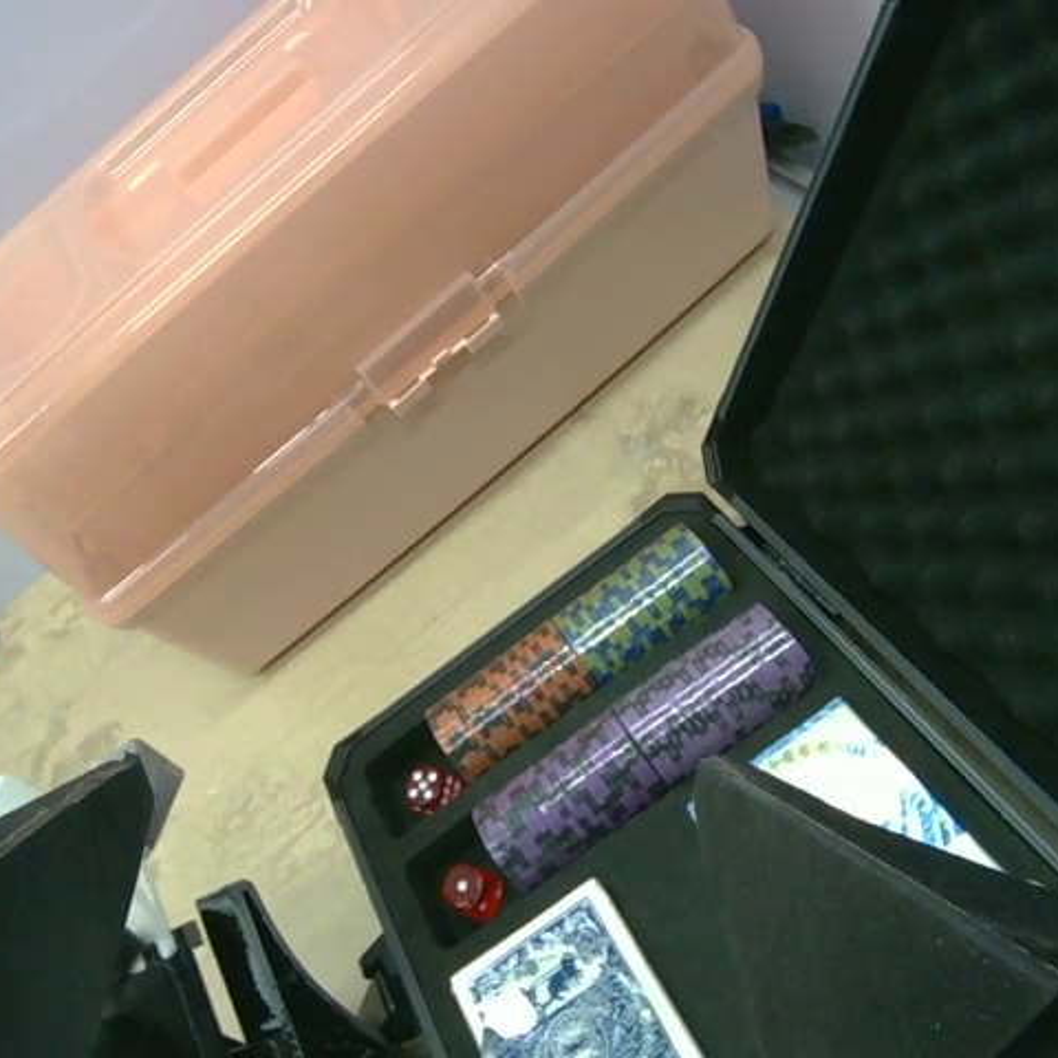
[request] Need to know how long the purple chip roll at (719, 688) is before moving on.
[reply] approximately 6.6 cm
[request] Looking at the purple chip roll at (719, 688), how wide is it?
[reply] approximately 3.6 cm
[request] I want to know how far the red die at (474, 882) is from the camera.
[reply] approximately 37.2 cm
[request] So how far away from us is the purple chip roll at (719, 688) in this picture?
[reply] approximately 34.2 cm
